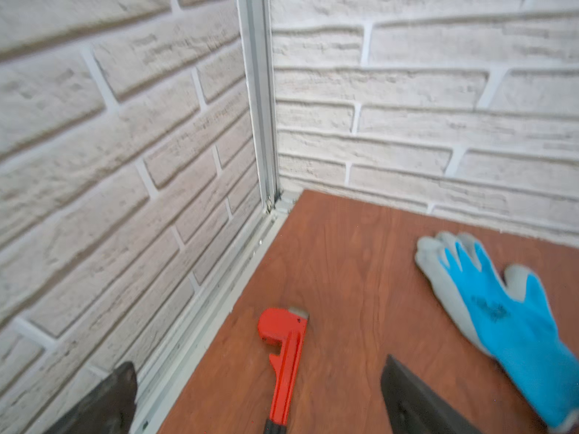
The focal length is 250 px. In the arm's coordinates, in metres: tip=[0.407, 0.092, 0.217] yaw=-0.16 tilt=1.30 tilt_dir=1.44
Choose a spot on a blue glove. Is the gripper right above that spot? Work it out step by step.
Blue glove: pixel (501, 315)
Spot straight below the gripper: below the picture
Gap right in the picture ≈ 0.264 m
Gap up in the picture ≈ 0.114 m
Picture right, in the arm's axes = (cos(yaw), sin(yaw)) = (cos(-0.16), sin(-0.16)) = (0.987, -0.159)
Picture up, in the arm's axes = (-sin(yaw), cos(yaw)) = (0.159, 0.987)
Move = gap right × picture right + gap up × picture up = 0.264 × (0.987, -0.159) + 0.114 × (0.159, 0.987) = (0.279, 0.071) m
Goal = tip + move = (0.407, 0.092) + (0.279, 0.071) = (0.686, 0.163) m
Distance to move = √(0.279² + 0.071²) = 0.288 m
Lined up (within 0.02 m)? 0.288 ≥ 0.02, so no
